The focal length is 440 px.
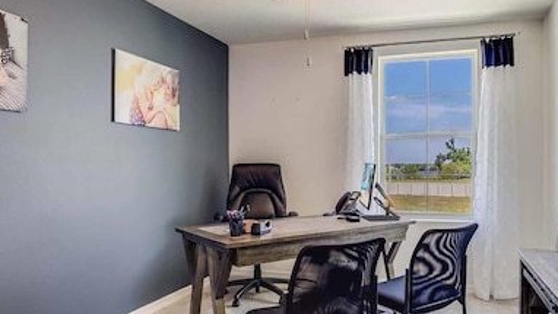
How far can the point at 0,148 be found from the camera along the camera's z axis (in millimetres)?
2537

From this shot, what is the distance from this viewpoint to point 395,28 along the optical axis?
13.6 feet

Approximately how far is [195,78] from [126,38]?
3.06 ft

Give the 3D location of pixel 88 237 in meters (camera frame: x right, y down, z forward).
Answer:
(-1.29, 0.55, 3.10)

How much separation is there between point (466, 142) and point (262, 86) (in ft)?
7.12

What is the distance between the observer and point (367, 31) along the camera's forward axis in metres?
4.28

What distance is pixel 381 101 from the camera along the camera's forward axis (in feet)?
14.2

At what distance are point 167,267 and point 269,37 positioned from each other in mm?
2455

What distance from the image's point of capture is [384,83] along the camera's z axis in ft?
14.3

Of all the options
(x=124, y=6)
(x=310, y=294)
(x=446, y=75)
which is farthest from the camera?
(x=446, y=75)

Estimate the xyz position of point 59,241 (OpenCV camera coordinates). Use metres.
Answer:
(-1.37, 0.53, 2.88)

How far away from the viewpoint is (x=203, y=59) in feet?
14.6

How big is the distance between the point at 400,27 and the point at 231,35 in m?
1.69

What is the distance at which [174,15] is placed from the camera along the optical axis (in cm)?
396

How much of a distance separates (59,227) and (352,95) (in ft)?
8.87

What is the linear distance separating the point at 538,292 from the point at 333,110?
9.86ft

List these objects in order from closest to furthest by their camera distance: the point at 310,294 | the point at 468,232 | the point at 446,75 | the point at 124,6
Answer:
the point at 310,294
the point at 468,232
the point at 124,6
the point at 446,75

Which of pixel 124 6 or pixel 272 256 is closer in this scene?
pixel 272 256

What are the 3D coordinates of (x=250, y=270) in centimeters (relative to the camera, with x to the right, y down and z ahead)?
(-28, 120, 464)

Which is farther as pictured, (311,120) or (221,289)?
(311,120)

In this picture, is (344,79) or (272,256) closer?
(272,256)

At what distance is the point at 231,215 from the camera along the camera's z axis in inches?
104

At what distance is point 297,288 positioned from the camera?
6.31 feet
